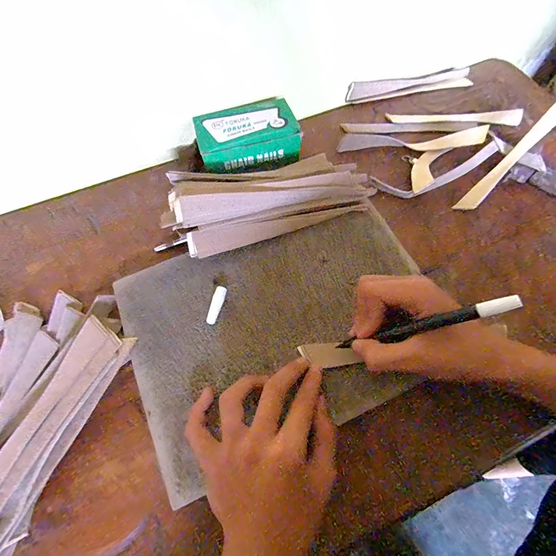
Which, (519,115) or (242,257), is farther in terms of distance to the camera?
(519,115)

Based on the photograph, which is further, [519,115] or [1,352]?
[519,115]

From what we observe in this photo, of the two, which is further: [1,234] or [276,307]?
[1,234]

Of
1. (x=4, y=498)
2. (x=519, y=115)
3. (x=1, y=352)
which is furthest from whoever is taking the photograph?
(x=519, y=115)

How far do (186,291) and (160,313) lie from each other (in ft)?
0.106

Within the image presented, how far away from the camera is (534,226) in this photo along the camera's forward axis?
0.372 meters

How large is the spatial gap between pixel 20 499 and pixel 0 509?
0.040 feet

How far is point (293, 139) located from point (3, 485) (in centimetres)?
42.0

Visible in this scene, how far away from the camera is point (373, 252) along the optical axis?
0.338 m

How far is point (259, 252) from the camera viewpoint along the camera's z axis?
33.6 cm

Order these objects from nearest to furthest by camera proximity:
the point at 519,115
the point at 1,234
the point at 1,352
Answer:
the point at 1,352
the point at 1,234
the point at 519,115

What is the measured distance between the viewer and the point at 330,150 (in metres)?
0.441

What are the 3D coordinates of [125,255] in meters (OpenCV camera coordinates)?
(-0.172, -0.025, 0.360)

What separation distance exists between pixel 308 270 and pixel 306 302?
1.38 inches

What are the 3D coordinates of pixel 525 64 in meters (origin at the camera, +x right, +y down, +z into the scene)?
(0.457, -0.394, 0.587)

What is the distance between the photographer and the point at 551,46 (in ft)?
1.816

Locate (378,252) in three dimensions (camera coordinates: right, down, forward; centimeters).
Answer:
(10.7, -2.7, 33.7)

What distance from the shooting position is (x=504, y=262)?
0.360 m

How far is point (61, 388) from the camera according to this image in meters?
0.274

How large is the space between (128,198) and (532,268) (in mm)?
478

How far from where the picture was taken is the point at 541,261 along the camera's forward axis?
35.4 centimetres

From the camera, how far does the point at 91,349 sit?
11.39 inches

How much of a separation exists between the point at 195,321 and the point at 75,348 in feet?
0.359
